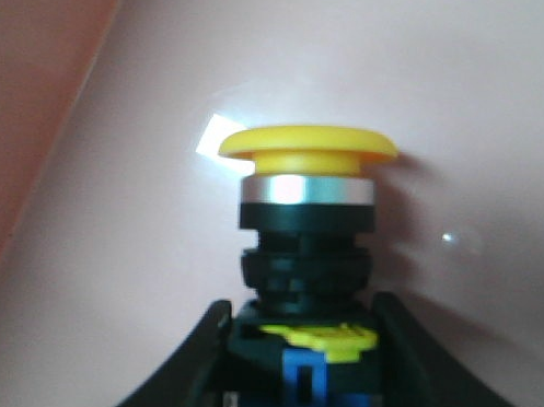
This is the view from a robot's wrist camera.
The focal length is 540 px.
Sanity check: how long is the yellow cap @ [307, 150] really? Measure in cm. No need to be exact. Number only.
4
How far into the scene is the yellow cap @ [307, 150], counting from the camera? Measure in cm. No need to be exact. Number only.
10
